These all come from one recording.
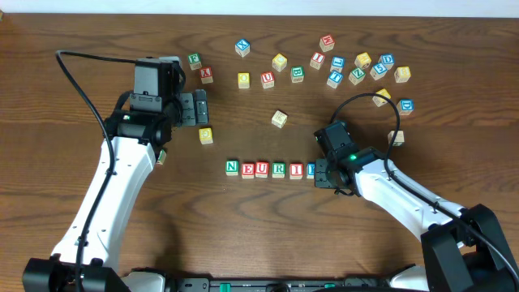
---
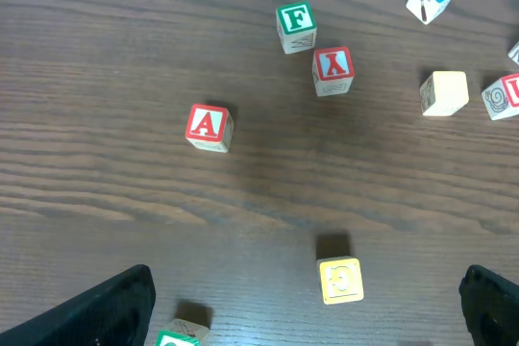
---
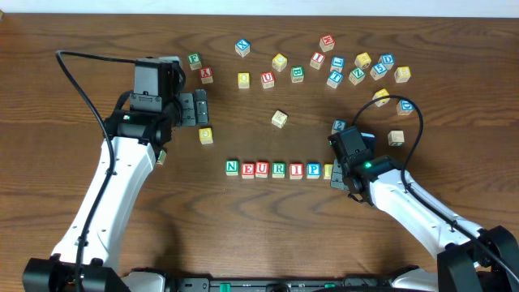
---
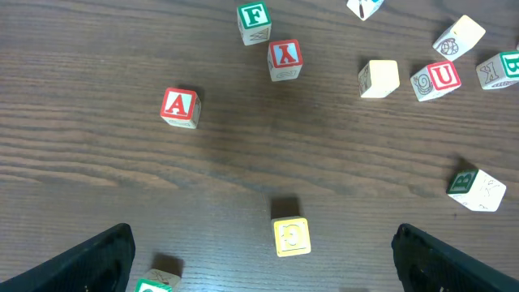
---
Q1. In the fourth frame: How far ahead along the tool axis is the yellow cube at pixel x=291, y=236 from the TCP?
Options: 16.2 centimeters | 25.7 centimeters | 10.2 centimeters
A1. 10.2 centimeters

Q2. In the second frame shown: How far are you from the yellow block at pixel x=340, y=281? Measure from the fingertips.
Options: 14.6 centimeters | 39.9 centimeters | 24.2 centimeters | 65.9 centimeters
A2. 14.6 centimeters

